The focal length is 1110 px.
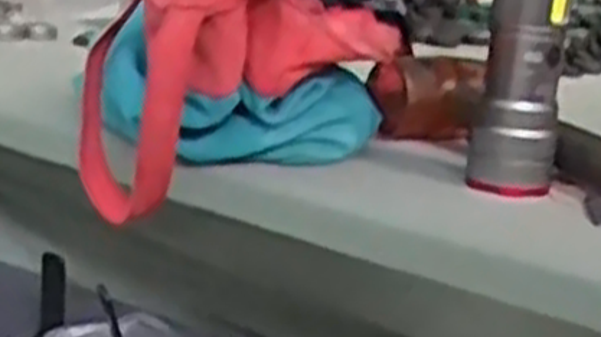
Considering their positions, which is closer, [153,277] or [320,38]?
[320,38]

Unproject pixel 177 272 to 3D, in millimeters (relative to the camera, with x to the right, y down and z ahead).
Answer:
(-100, 86, 911)

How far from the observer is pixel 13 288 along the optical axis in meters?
0.91

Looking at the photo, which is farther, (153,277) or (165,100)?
(153,277)

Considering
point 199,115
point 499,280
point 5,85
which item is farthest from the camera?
point 5,85

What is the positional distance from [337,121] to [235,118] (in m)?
0.06

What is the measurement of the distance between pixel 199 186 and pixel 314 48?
10.0 centimetres

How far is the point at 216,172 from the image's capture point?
2.009 ft

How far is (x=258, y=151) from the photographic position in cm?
62.5

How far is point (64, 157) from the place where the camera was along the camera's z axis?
0.72m

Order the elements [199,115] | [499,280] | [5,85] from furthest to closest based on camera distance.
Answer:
[5,85] > [199,115] > [499,280]

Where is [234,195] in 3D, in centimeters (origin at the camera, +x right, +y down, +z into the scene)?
(-3.6, 1.5, 61.2)

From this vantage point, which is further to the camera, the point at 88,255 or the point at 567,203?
the point at 88,255

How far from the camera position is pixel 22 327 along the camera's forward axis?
2.651 ft

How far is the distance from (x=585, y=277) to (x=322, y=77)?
0.20 metres

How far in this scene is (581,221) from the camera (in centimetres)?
57.3

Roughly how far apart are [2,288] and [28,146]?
214 millimetres

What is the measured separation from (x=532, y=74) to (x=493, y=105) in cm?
2.8

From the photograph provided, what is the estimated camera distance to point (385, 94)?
2.272ft

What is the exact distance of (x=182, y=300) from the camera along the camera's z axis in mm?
942

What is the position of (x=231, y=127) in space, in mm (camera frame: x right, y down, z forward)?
(-39, -23, 626)

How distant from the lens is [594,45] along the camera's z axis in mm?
1179

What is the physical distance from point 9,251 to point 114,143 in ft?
1.21
